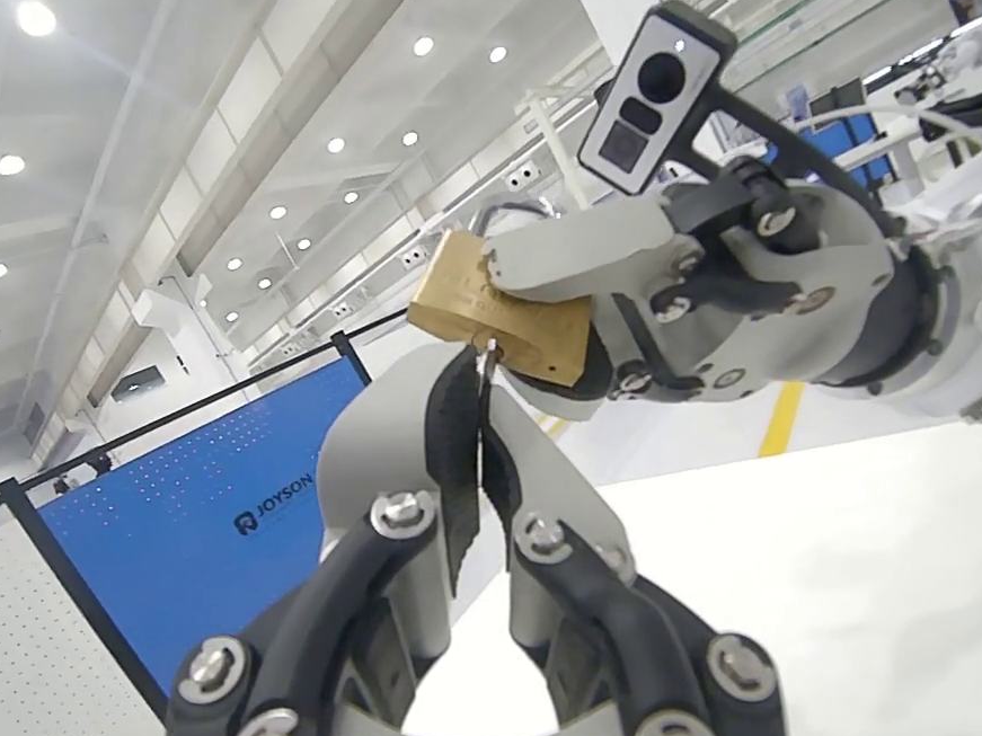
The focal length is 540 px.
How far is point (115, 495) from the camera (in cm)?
189.4
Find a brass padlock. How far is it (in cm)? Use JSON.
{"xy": [541, 342], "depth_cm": 13.6}
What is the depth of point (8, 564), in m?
1.631
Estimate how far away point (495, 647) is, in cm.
57.8
